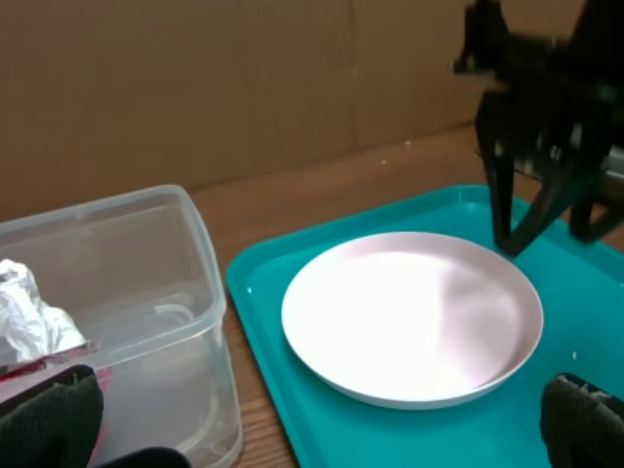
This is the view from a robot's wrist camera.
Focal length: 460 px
<question>From the viewpoint of this shot, is pixel <323, 41> under 360 millimeters away? Answer yes or no.</question>
<answer>no</answer>
<question>What's farther from the viewpoint: pixel <235, 94> or pixel <114, 273>?</question>
<answer>Looks like pixel <235, 94>.</answer>
<question>Is pixel <87, 327> less than 300 millimeters out from the lens? Answer yes or no.</question>
<answer>no</answer>
<question>Depth estimate for pixel <559, 164>, please.</question>
<answer>Roughly 202 millimeters from the viewpoint.</answer>
<question>Say how far pixel <559, 164> is from pixel <265, 63>.</question>
<answer>Around 440 millimeters, point to point.</answer>
<question>Tell me how far into the scene pixel <124, 403> sits, measured from the camera.</question>
<answer>It's roughly 220 millimeters from the lens.</answer>
